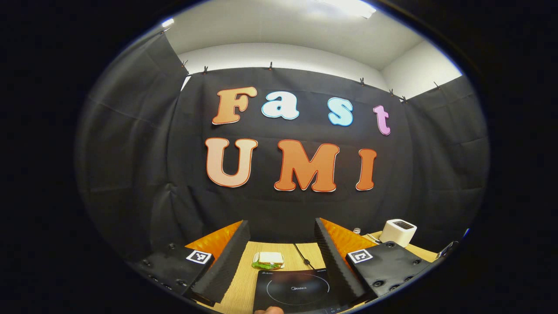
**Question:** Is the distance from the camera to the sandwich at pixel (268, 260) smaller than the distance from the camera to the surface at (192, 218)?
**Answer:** yep

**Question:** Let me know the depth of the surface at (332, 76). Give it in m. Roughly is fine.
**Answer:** 0.91 m

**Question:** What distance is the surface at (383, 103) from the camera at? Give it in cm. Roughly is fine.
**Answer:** 90 cm

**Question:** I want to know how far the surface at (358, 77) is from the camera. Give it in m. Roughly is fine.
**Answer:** 1.21 m

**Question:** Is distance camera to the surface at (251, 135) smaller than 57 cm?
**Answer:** nope

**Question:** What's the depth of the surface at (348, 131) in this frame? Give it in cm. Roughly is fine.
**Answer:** 80 cm

